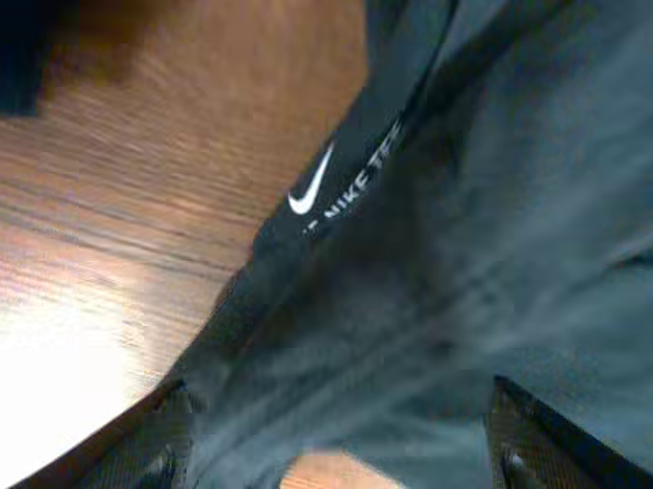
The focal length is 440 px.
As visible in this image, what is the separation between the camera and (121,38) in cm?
13.9

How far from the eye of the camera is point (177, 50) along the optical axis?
0.139 meters

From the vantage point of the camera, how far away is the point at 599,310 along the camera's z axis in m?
0.150

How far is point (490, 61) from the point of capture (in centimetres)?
13.6

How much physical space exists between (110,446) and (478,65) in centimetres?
13.6

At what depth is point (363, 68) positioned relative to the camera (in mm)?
135

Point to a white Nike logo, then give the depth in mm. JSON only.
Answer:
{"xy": [312, 190], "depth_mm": 141}

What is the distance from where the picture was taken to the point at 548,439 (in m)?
0.066

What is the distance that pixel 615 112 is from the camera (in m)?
0.138

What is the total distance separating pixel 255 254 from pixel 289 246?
11 mm

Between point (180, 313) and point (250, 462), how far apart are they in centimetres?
5.8

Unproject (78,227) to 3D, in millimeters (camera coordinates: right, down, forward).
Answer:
(-82, -6, 148)

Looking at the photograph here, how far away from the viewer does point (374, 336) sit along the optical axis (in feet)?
0.497

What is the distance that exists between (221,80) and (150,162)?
35 mm

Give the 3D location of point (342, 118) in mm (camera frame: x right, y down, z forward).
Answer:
(5, -39, 138)
